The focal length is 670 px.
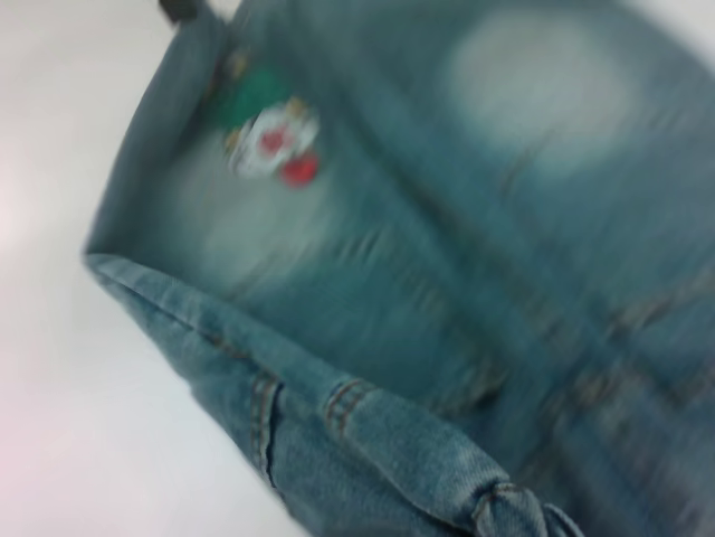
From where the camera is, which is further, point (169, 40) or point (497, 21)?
point (169, 40)

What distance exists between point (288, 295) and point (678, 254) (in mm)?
189

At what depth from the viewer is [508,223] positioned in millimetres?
346

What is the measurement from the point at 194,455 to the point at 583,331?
7.15 inches

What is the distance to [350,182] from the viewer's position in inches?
15.63

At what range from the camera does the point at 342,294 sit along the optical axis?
345 millimetres

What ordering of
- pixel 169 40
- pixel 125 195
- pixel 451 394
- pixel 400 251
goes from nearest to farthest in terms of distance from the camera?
pixel 451 394 < pixel 400 251 < pixel 125 195 < pixel 169 40

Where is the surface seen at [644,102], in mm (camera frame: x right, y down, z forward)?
(157, -94, 385)

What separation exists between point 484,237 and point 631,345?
0.089 metres

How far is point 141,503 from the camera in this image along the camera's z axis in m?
0.296

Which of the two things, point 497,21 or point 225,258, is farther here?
point 497,21

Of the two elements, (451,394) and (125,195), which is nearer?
(451,394)

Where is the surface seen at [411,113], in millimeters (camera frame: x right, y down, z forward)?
(29, -97, 420)

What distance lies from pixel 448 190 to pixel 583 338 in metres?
0.113

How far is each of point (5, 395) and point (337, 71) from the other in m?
0.282

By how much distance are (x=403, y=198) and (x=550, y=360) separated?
12.8cm

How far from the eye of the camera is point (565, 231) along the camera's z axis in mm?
337

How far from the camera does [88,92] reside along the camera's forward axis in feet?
1.775

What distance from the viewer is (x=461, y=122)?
0.407m

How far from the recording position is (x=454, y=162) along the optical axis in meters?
0.382

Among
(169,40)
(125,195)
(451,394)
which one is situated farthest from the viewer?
(169,40)

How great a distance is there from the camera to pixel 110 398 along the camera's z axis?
33.6cm

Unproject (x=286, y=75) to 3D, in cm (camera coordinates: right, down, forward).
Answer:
(-5.5, -13.8, 48.2)
